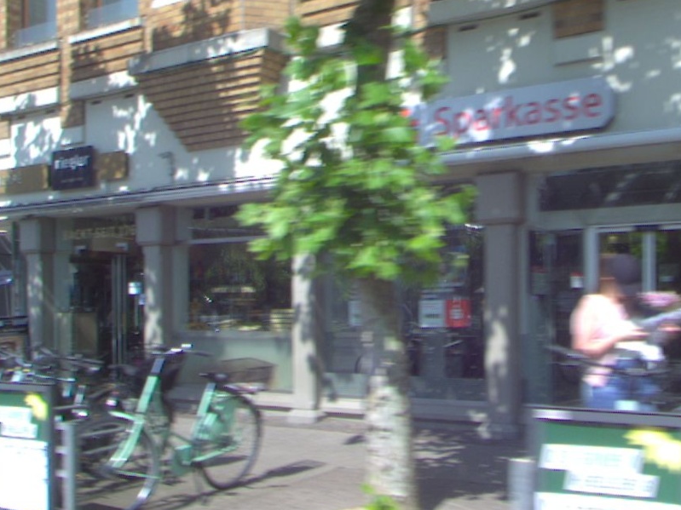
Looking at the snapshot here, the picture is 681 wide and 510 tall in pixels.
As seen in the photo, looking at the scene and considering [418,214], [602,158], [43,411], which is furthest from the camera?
[602,158]

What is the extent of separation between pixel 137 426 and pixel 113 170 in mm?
6547

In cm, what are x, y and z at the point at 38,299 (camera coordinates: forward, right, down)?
(1264, -442, 64)

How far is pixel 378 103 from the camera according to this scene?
4.97m

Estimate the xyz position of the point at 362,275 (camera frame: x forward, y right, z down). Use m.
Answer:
(4.98, 0.14, 0.12)

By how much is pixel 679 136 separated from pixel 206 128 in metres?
5.76

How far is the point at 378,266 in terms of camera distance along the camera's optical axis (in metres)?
4.92

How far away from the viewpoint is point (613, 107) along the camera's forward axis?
7.65 m

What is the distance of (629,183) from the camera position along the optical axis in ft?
38.9

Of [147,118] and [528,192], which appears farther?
[147,118]

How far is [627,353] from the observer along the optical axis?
4802 millimetres

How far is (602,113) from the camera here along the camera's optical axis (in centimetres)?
769

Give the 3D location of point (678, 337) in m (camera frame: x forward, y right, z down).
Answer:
(4.74, 1.97, 0.46)

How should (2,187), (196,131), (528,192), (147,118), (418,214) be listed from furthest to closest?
(2,187) > (147,118) > (196,131) > (528,192) > (418,214)

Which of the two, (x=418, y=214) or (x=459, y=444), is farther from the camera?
(x=459, y=444)

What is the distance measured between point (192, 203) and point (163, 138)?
0.97 m

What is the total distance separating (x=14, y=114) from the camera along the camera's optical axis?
43.2ft

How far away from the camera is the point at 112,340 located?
1581cm

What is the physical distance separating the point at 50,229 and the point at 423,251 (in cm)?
928

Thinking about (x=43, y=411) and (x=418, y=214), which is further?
(x=43, y=411)

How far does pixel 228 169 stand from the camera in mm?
10538

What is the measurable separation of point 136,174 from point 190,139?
120cm

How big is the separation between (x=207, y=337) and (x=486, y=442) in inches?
168
